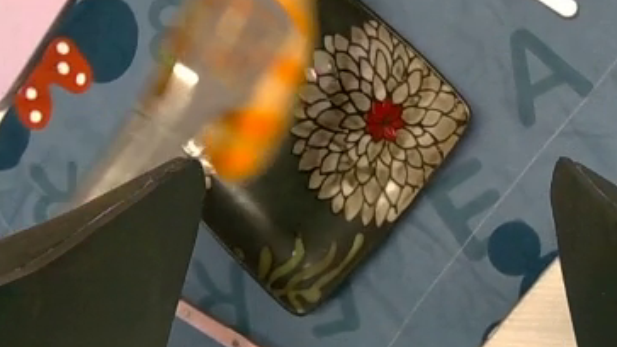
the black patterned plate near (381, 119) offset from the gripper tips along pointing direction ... 0.19 m
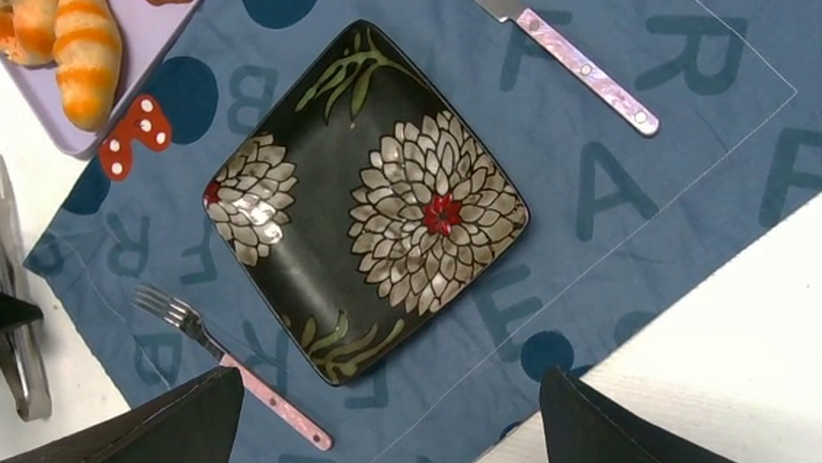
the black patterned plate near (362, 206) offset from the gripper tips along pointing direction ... 0.24 m
